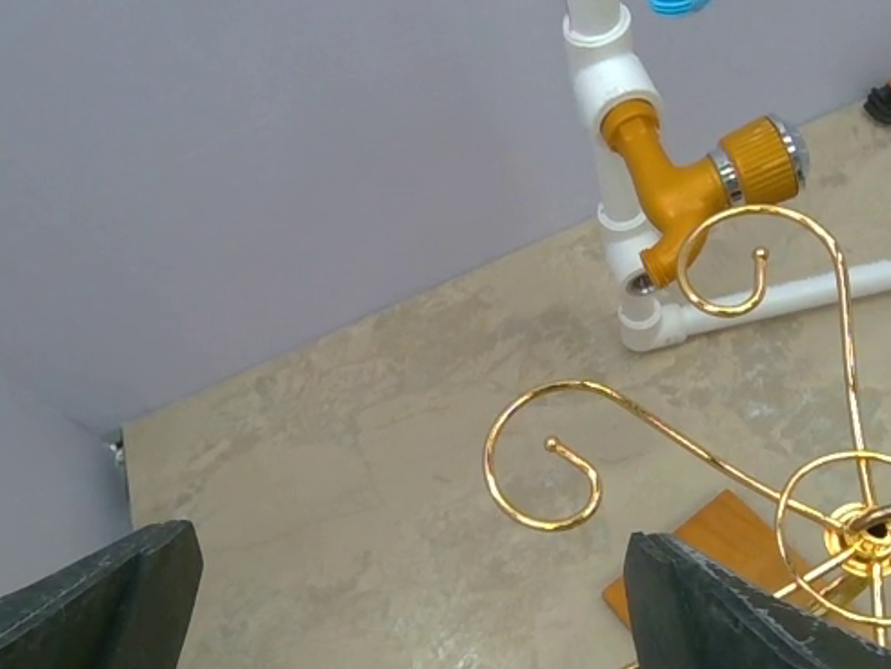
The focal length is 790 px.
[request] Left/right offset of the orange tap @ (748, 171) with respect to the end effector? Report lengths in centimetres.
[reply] 14.2 centimetres right
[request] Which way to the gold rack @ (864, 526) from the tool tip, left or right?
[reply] right
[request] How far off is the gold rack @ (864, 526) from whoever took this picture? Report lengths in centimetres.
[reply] 24.1 centimetres
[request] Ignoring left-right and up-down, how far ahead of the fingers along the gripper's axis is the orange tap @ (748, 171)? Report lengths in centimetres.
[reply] 21.1 centimetres
